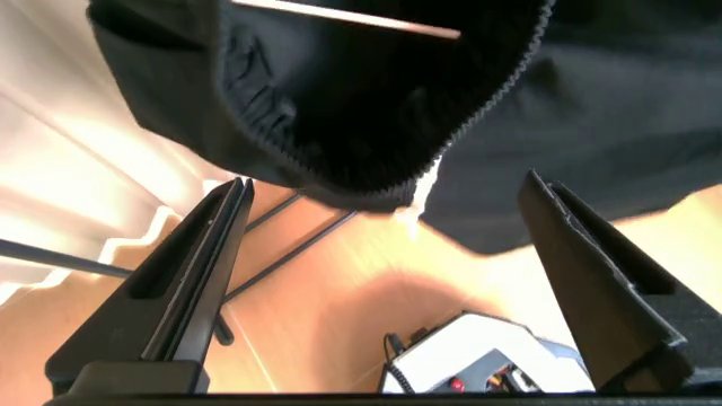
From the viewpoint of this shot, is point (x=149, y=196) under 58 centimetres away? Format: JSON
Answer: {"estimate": false}
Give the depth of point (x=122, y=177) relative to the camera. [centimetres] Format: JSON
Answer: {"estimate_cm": 103}
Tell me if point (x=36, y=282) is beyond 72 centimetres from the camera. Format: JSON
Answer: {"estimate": true}
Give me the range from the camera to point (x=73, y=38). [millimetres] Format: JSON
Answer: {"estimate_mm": 666}
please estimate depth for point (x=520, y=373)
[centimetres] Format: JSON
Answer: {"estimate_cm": 91}
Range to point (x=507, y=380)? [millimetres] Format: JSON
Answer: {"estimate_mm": 925}
